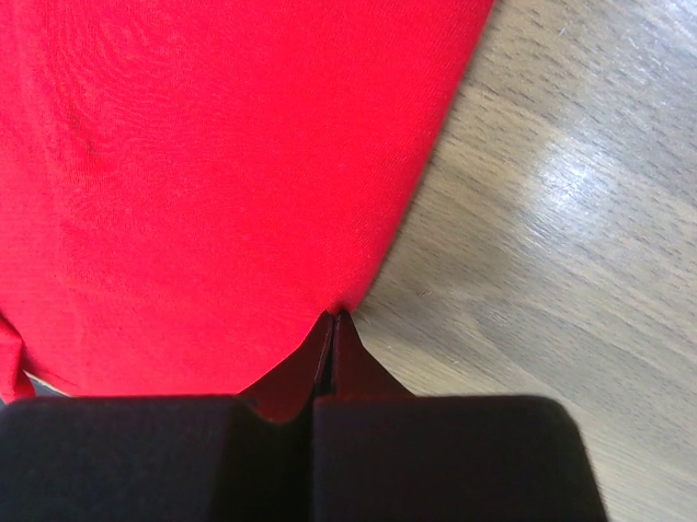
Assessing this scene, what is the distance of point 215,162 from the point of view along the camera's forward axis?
12.3cm

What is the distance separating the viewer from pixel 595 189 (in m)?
0.096

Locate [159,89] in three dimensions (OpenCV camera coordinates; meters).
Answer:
(-0.050, -0.045, 0.113)

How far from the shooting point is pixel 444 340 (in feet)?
0.468

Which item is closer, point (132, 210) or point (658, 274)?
point (658, 274)

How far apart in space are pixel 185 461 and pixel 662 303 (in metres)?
0.122

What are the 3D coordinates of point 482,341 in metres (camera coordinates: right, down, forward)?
(0.043, 0.026, 0.138)

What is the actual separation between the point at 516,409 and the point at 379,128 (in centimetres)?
8.2

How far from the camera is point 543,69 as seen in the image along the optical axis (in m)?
0.084

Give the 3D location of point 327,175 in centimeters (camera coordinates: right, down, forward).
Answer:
(-0.6, -2.3, 11.4)

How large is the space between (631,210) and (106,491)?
109 millimetres

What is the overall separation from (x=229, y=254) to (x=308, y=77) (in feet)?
0.220

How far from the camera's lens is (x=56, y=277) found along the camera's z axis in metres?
0.183

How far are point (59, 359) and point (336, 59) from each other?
0.230 m

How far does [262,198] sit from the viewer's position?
126mm

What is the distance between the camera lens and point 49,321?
0.211 metres

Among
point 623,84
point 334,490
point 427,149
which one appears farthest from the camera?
point 427,149

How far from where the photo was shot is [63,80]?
0.120 meters

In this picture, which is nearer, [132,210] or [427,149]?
[427,149]

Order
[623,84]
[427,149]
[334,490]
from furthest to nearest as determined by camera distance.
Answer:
[427,149] > [623,84] > [334,490]

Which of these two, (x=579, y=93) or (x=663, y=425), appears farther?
(x=663, y=425)

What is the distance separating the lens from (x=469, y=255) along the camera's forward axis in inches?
4.64

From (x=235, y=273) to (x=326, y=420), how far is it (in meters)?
0.121
